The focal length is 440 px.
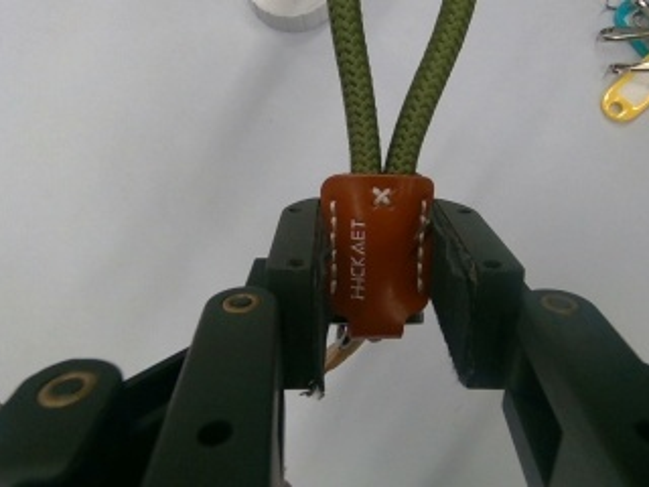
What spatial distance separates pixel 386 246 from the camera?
4.03 inches

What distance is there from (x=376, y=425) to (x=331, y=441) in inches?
1.08

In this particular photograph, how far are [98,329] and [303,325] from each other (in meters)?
0.230

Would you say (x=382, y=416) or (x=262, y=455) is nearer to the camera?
(x=262, y=455)

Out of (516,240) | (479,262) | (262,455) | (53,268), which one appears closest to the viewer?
(262,455)

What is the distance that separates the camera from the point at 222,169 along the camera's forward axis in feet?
0.870

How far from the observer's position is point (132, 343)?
265 millimetres

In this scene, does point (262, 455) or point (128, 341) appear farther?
point (128, 341)

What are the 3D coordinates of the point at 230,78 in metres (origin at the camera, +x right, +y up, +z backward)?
(-0.056, 0.099, -0.267)

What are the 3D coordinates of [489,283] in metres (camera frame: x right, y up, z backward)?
(0.030, -0.007, -0.077)

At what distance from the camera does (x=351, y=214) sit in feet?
0.333

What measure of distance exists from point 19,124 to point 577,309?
1.047 ft

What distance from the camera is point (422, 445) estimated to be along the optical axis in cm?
24.7

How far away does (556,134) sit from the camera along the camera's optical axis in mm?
246

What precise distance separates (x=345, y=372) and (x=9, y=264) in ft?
0.697

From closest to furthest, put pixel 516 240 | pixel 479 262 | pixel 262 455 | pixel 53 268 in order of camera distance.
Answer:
pixel 262 455
pixel 479 262
pixel 516 240
pixel 53 268

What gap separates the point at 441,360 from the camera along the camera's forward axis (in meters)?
0.248

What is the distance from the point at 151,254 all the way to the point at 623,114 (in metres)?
0.286

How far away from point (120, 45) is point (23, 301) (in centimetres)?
16.5

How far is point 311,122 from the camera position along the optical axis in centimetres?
26.1

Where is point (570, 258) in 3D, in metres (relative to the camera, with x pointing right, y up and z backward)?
(0.141, -0.009, -0.243)

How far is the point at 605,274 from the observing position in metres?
0.240

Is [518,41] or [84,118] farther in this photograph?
[84,118]
